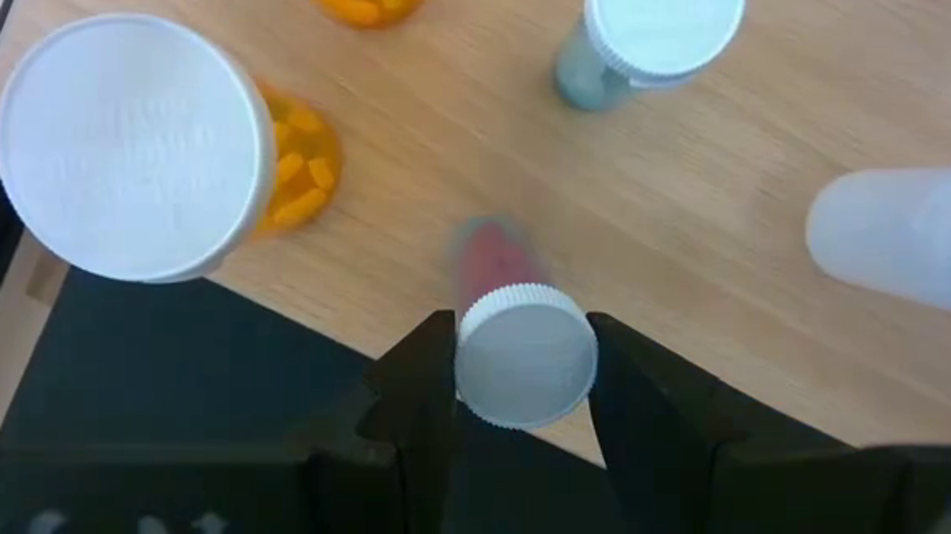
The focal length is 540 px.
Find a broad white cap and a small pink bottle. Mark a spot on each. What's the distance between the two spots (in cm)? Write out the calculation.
Broad white cap: at (134, 147), depth ≈ 8.7 cm
Small pink bottle: at (508, 328), depth ≈ 9.2 cm
Gap across the image ≈ 6.8 cm
Depth gap = 9.2 - 8.7 = 0.5 cm
Total distance = √(gap across the image² + depth gap²) = √(6.8² + 0.5²) = 6.8 cm
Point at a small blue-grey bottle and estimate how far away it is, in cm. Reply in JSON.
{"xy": [650, 14], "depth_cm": 8.9}
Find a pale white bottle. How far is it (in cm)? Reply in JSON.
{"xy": [908, 245], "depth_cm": 11.7}
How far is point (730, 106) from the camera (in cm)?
15.0
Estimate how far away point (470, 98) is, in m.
0.151
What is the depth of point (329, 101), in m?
0.151
